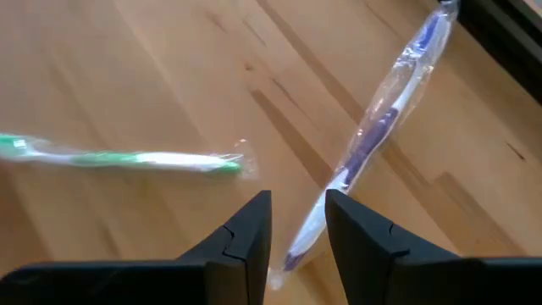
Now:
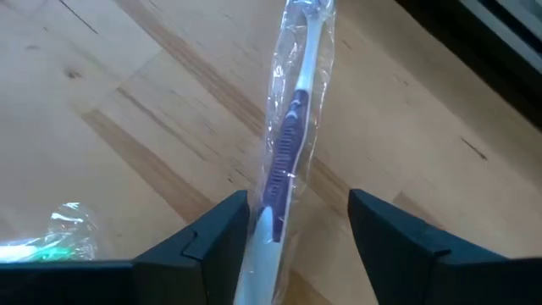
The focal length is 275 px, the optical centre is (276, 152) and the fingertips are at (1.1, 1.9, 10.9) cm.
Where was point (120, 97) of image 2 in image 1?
[273, 84]
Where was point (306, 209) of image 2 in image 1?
[381, 174]
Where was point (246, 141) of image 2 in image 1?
[347, 123]
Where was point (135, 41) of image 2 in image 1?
[285, 53]
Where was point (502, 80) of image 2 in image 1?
out of view
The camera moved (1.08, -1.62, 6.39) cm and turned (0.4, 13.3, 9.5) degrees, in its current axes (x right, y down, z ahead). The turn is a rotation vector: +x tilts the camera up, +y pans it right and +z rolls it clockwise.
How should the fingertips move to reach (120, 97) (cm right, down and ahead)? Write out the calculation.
In image 1: (273, 84)
Lens distortion: small
With the camera's turn undone = (273, 84) rotated by (-0.4, -13.3, -9.5) degrees = (197, 91)
Shift in x = 197 - 120 = 77 px
Pixels from centre = 197 - 276 = -79 px
Depth = (focal length * move right - pixels from centre * move ahead) / shift = (275 * 1.08 - (-79) * 6.39) / 77 = (297 - (-504.81)) / 77 = 801.81 / 77 = 10.4 cm
Right of the camera = (x - centre x) * depth / focal length = (120 - 276) * 10.4 / 275 = -5.9 cm
Down from the camera = (y - centre y) * depth / focal length = (97 - 152) * 10.4 / 275 = -2.1 cm
Offset = (right, down, depth) - fingertips = (-5.9, -2.1, 10.4) - (1.1, 1.9, 10.9) = (-7.0, -4.0, -0.5) cm
Is that point where the fingertips would close? no
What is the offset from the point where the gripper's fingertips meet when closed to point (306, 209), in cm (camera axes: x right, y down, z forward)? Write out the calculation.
In image 1: (381, 174)
Lens distortion: small
With the camera's turn undone = (381, 174) rotated by (-0.4, -13.3, -9.5) degrees = (315, 163)
Shift in y = 163 - 209 = -46 px
Pixels from centre = 163 - 152 = 11 px
Depth = (focal length * move down - pixels from centre * move ahead) / shift = (275 * (-1.62) - 11 * 6.39) / (-46) = (-445.5 - 70.29) / (-46) = -515.79 / (-46) = 11.2 cm
Right of the camera = (x - centre x) * depth / focal length = (306 - 276) * 11.2 / 275 = 1.2 cm
Down from the camera = (y - centre y) * depth / focal length = (209 - 152) * 11.2 / 275 = 2.3 cm
Offset = (right, down, depth) - fingertips = (1.2, 2.3, 11.2) - (1.1, 1.9, 10.9) = (0.1, 0.4, 0.3) cm
Is that point where the fingertips would close? yes
